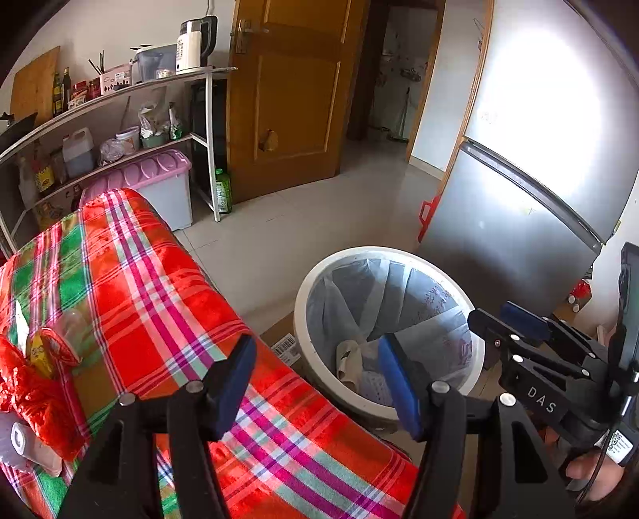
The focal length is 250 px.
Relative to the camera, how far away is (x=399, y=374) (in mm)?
84

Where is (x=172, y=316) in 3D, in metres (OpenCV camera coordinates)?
(-0.120, 0.035, 0.178)

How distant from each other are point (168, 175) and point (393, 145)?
9.257 feet

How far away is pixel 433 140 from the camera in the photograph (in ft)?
6.33

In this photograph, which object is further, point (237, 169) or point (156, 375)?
point (237, 169)

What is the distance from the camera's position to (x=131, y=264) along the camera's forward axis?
21.0 cm

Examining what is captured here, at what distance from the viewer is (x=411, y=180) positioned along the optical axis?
189.7cm

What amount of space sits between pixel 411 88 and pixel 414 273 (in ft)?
12.20

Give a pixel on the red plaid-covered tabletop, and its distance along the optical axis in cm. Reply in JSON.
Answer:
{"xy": [160, 288], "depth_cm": 19.6}

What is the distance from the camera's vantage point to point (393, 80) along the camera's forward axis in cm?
237.5

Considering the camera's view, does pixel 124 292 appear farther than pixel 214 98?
No

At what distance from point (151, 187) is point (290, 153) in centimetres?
77.2

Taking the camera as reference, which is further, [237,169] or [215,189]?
[237,169]

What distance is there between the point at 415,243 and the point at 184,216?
1169mm

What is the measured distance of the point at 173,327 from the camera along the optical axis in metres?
0.17

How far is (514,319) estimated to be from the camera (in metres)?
0.16

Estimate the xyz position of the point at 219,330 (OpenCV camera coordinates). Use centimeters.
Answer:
(-7.7, 4.4, 18.0)

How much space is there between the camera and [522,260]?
18.54 inches
